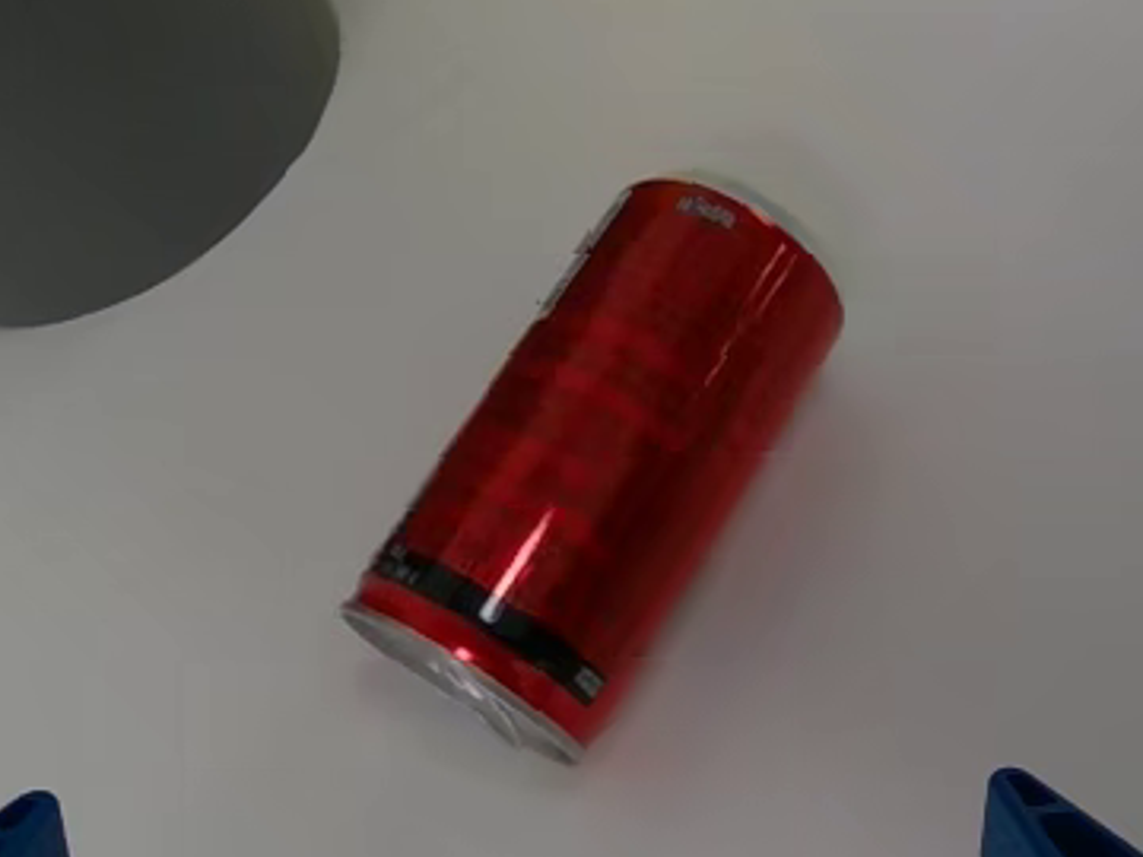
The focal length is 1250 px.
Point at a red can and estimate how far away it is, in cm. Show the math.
Pixel: (547, 553)
Edge pixels: (498, 378), (718, 523)
Apparent size = √((718 − 498)² + (523 − 378)²) = 263 px
True size ≈ 4.7 cm
Distance = focal length × true size ÷ apparent size = 1250 × 4.7 ÷ 263 = 22.3 cm
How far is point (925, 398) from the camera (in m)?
0.248
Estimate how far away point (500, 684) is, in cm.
20.0
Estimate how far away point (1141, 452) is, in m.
0.226
